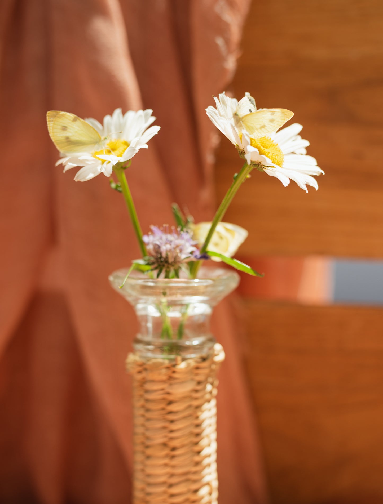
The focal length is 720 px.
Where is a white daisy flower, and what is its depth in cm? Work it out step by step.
Pixel: (268, 148)
Opposite edges: (208, 108), (317, 182)
Apparent size = √((317 - 208)² + (182 - 108)²) = 132 px
True size ≈ 6.6 cm
Distance from the camera = focal length · true size / apparent size = 720 · 6.6 / 132 = 36.0 cm
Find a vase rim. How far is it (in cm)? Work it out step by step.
Pixel: (175, 282)
Opposite edges: (110, 281), (239, 277)
Apparent size = √((239 - 110)² + (281 - 277)²) = 129 px
True size ≈ 7.0 cm
Distance from the camera = focal length · true size / apparent size = 720 · 7.0 / 129 = 39.1 cm
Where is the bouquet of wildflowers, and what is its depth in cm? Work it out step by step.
Pixel: (184, 232)
Opposite edges: (57, 163), (315, 181)
Apparent size = √((315 - 57)² + (181 - 163)²) = 259 px
True size ≈ 13.5 cm
Distance from the camera = focal length · true size / apparent size = 720 · 13.5 / 259 = 37.5 cm
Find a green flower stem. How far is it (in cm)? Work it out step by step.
Pixel: (222, 211)
Opposite edges: (190, 275), (246, 164)
Apparent size = √((246 - 190)² + (275 - 164)²) = 124 px
True size ≈ 6.6 cm
Distance from the camera = focal length · true size / apparent size = 720 · 6.6 / 124 = 38.3 cm
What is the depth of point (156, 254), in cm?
38.5
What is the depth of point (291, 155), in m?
0.372
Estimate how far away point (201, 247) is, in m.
0.393
